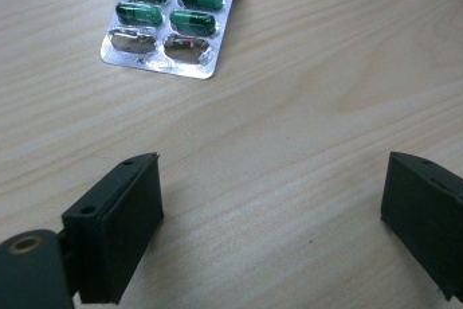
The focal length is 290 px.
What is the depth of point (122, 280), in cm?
6.8
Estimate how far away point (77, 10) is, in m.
0.157
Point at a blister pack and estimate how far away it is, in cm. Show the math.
Pixel: (164, 36)
Endpoints: (113, 15), (223, 33)
Apparent span = √((223 − 113)² + (33 − 15)²) = 111 px
Physical span ≈ 5.4 cm
Distance = focal length × physical span ÷ apparent span = 290 × 5.4 ÷ 111 = 14.1 cm
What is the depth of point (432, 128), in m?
0.122
